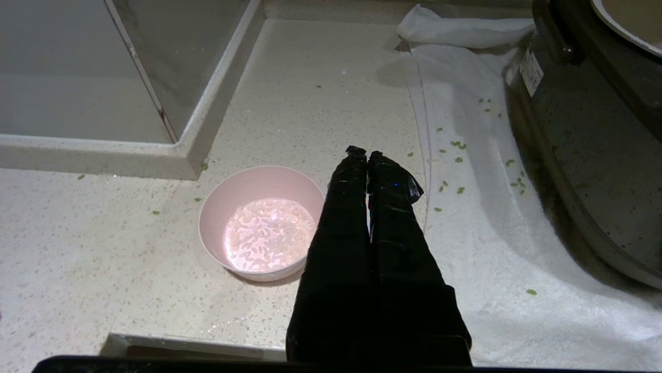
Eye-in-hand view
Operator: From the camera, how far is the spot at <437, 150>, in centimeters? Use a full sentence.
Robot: In this image, the depth of the spot at <437, 150> is roughly 42.9 cm.
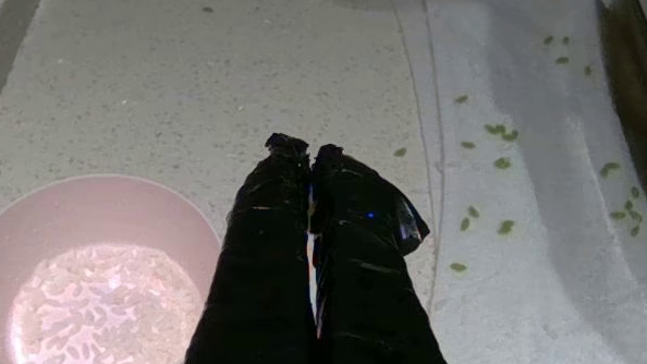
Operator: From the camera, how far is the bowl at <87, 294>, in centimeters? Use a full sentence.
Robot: In this image, the depth of the bowl at <87, 294> is roughly 34.5 cm.
